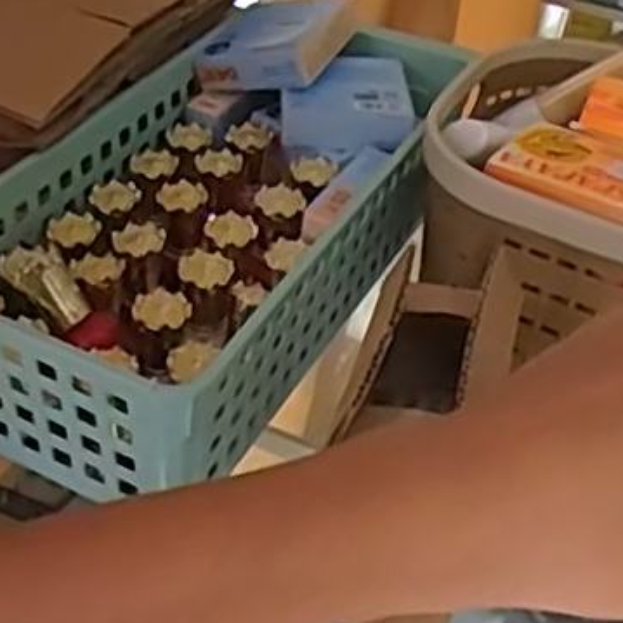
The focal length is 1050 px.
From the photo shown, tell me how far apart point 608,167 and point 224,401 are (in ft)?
0.586

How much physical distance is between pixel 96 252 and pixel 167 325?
0.056 metres

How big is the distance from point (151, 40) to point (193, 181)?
7.4cm

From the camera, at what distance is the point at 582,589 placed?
234 millimetres

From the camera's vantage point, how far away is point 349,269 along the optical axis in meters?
0.465

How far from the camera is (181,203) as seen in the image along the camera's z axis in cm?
46.3

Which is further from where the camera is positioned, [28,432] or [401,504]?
[28,432]

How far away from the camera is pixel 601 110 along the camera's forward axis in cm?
44.2

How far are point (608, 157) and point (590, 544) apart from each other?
0.231 m

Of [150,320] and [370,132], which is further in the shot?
[370,132]

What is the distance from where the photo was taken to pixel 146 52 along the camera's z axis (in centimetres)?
48.9

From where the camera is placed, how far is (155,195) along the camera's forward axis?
463mm

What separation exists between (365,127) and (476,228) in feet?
0.300

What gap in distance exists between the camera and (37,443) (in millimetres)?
399

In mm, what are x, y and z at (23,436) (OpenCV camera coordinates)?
(-110, 48, 402)

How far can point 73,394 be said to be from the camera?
1.209ft

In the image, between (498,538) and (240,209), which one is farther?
(240,209)

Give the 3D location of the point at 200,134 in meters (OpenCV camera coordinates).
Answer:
(-0.054, -0.086, 0.507)

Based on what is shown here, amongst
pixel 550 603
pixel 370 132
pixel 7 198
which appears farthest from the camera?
pixel 370 132

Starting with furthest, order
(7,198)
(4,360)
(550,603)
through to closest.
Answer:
(7,198) → (4,360) → (550,603)

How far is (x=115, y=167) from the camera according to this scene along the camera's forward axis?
0.483m

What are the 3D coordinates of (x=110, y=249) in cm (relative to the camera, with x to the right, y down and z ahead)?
(-8.4, -2.6, 43.3)

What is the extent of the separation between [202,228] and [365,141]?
98mm
